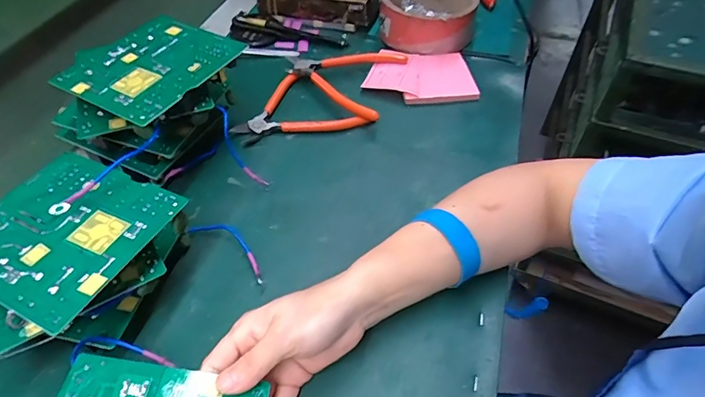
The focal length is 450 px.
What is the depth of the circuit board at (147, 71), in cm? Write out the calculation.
Edge pixels: (49, 82), (245, 45)
Real size ≈ 17.9 cm
Apparent size = √((245 - 49)² + (82 - 45)²) = 199 px
Distance = focal length · real size / apparent size = 450 · 17.9 / 199 = 40.5 cm
